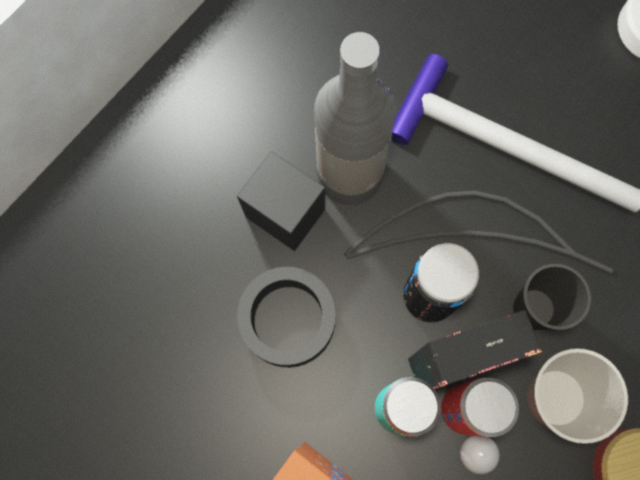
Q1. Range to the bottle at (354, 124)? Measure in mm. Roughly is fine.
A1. Roughly 660 millimetres.

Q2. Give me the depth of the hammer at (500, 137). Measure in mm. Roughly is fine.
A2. Around 856 millimetres.

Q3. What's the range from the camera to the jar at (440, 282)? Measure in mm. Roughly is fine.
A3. That's 700 millimetres.

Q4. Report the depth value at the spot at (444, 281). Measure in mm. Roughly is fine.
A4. 700 millimetres, roughly.

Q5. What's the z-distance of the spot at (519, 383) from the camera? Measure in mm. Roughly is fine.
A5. Approximately 815 millimetres.

